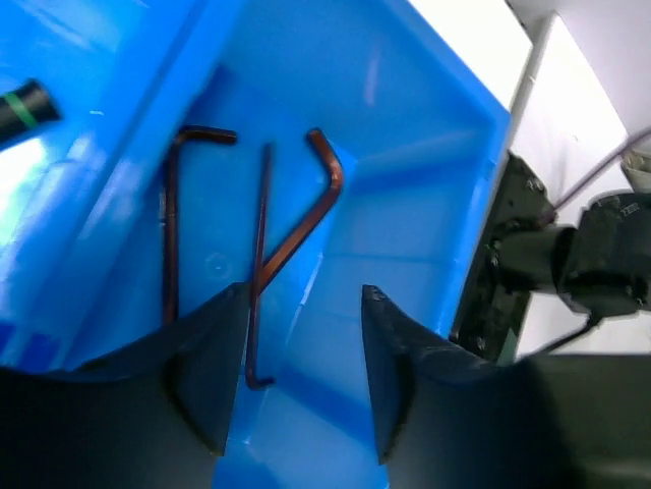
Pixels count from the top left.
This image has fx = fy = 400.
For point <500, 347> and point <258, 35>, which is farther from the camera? point <500, 347>
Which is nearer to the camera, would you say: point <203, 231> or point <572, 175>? point <203, 231>
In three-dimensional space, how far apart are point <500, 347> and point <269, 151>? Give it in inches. 11.7
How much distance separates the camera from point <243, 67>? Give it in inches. 9.1
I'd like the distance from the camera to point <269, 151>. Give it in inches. 9.9
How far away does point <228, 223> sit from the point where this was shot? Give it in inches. 9.4
